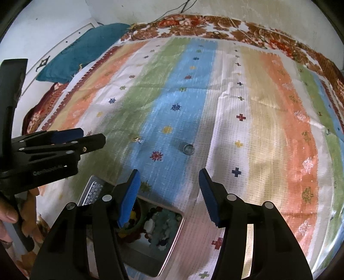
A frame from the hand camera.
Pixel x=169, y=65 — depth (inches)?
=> Roughly 15 inches.
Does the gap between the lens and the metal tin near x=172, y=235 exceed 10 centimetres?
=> Yes.
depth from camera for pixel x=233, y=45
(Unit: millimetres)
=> Roughly 414 millimetres.
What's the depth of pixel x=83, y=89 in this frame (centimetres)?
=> Roughly 42 centimetres.
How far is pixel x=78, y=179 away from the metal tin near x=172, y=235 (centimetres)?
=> Roughly 22 centimetres.
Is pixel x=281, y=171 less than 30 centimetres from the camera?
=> Yes.
